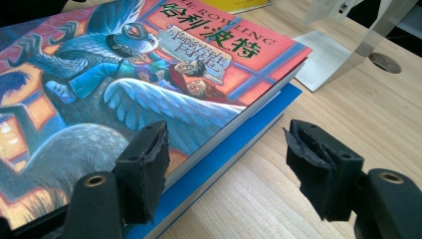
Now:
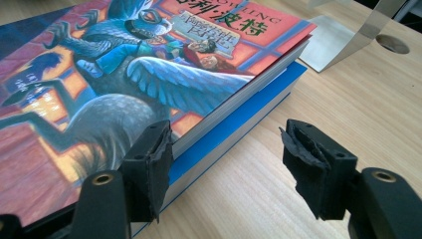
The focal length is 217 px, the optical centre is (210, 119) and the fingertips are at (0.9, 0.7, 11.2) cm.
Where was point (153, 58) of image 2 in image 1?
[135, 80]
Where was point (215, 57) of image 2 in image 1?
[204, 81]
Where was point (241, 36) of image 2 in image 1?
[232, 58]
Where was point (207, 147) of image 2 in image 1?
[191, 185]
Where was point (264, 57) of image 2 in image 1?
[256, 84]
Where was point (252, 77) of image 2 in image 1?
[243, 107]
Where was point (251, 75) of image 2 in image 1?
[242, 105]
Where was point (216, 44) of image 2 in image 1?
[205, 66]
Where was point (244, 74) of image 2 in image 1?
[235, 104]
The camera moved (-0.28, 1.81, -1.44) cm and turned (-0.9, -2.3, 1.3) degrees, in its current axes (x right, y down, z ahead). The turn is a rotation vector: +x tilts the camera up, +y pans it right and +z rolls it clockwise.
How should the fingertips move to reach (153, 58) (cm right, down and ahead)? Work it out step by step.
In image 1: (135, 80)
Lens distortion: small
Corrected for the turn = (135, 80) rotated by (0.9, 2.3, -1.3) degrees = (144, 79)
Shift in y = 79 − 58 = 21 px
Pixels from centre = 79 − 119 = -40 px
Depth = (focal length × move down − pixels from centre × move ahead) ÷ shift = (217 × 1.81 − (-40) × (-1.44)) ÷ 21 = (392.77 − 57.6) ÷ 21 = 335.17 ÷ 21 = 16.0 cm
Right of the camera = (x − centre x) × depth ÷ focal length = (153 − 210) × 16.0 ÷ 217 = -4.2 cm
Down from the camera = (y − centre y) × depth ÷ focal length = (58 − 119) × 16.0 ÷ 217 = -4.5 cm
Offset = (right, down, depth) − fingertips = (-4.2, -4.5, 16.0) − (0.9, 0.7, 11.2) = (-5.1, -5.2, 4.8) cm
If I closed now, would that point be between the fingertips? no
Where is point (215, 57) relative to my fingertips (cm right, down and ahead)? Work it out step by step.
In image 1: (204, 81)
Lens distortion: small
Corrected for the turn = (204, 81) rotated by (0.9, 2.3, -1.3) degrees = (212, 78)
Shift in y = 78 − 57 = 21 px
Pixels from centre = 78 − 119 = -41 px
Depth = (focal length × move down − pixels from centre × move ahead) ÷ shift = (217 × 1.81 − (-41) × (-1.44)) ÷ 21 = (392.77 − 59.04) ÷ 21 = 333.73 ÷ 21 = 15.9 cm
Right of the camera = (x − centre x) × depth ÷ focal length = (215 − 210) × 15.9 ÷ 217 = 0.4 cm
Down from the camera = (y − centre y) × depth ÷ focal length = (57 − 119) × 15.9 ÷ 217 = -4.5 cm
Offset = (right, down, depth) − fingertips = (0.4, -4.5, 15.9) − (0.9, 0.7, 11.2) = (-0.5, -5.2, 4.7) cm
If I closed now, would that point be between the fingertips? no
